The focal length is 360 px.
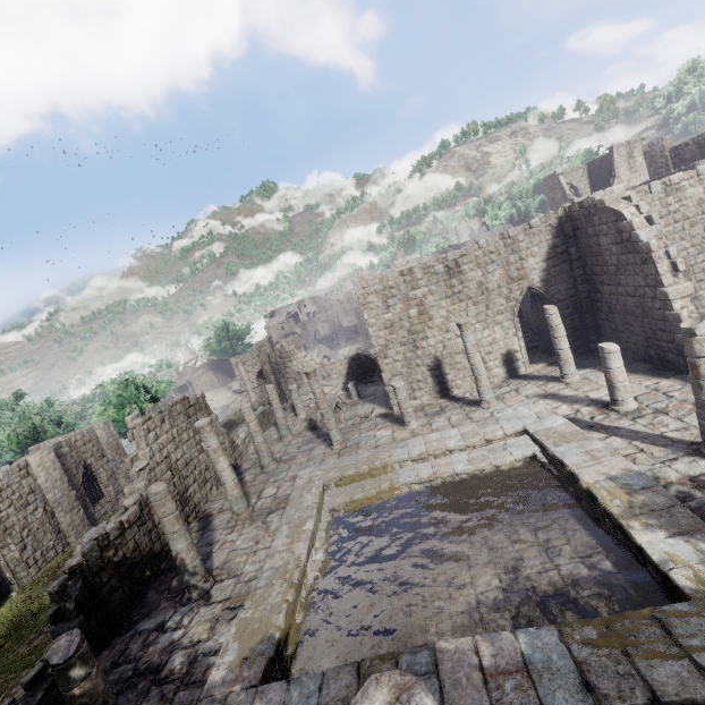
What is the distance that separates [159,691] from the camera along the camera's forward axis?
7735 millimetres

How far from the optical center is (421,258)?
6444 cm

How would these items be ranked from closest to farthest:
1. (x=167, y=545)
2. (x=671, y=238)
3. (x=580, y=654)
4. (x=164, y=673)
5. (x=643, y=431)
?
(x=580, y=654)
(x=164, y=673)
(x=643, y=431)
(x=167, y=545)
(x=671, y=238)

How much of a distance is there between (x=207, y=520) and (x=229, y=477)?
2456 millimetres

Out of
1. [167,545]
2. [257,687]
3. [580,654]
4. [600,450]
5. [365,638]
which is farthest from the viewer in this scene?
[167,545]

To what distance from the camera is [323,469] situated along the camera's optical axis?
1428cm

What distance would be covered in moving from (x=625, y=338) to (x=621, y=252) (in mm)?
3762

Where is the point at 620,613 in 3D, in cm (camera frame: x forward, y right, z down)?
(577, 421, 411)

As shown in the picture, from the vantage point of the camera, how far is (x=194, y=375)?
78.9m

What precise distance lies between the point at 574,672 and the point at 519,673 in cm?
73

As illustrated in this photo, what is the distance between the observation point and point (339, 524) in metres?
11.8

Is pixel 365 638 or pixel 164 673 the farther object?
pixel 164 673

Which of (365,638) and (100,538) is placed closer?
(365,638)

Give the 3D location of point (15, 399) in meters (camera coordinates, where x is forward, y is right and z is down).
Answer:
(40.66, -38.03, 5.32)

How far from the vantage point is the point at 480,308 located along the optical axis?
17.9m

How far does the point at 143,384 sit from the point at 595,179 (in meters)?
49.6

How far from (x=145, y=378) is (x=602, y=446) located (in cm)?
3585

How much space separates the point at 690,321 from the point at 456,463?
7.59 metres

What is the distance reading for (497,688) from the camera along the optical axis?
17.4ft

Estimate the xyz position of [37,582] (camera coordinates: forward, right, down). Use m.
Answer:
(18.55, -16.11, 11.76)

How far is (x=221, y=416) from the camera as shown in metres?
61.9

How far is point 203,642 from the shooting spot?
865 cm

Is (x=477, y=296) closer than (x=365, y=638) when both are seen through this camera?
No
